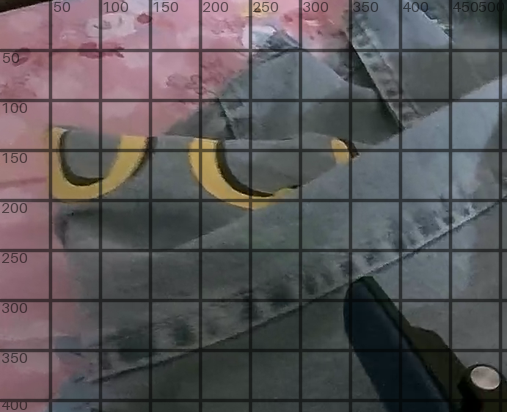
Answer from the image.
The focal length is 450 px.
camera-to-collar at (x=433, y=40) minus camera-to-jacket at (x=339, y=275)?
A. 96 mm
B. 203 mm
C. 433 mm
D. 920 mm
A
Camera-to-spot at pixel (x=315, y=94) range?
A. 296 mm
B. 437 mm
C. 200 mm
C
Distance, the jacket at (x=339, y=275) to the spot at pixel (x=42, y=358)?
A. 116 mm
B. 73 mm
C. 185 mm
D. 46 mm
A
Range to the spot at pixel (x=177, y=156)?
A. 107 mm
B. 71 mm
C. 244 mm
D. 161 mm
D
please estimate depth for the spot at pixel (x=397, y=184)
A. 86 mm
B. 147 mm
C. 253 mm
B
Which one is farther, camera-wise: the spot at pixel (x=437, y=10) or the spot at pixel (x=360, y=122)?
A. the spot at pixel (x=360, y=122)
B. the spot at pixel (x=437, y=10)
B
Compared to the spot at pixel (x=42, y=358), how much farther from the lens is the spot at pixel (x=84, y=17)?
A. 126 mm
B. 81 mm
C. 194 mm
A
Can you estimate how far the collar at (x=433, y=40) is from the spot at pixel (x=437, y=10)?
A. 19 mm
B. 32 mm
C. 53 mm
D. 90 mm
D
